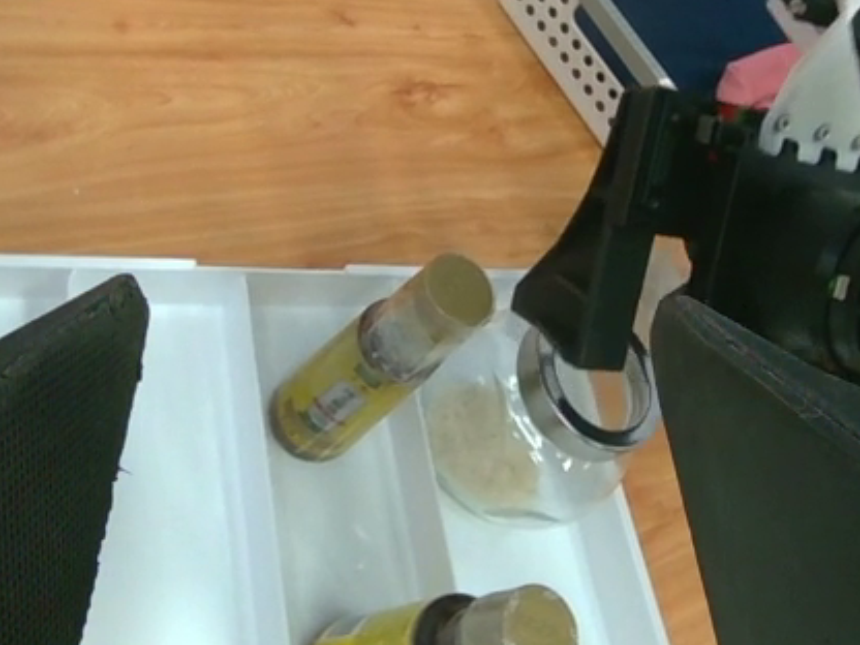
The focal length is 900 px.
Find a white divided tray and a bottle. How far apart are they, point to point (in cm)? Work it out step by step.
White divided tray: at (265, 544), depth: about 38.1 cm
Bottle: at (375, 360), depth: about 34.5 cm
Offset across the image: about 9.8 cm
Depth offset = 38.1 - 34.5 = 3.6 cm
Distance = sqrt(offset across the image^2 + depth offset^2) = sqrt(9.8^2 + 3.6^2) = 10.4 cm
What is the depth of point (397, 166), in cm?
55.0
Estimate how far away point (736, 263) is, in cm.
29.4
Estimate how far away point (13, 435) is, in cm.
9.8
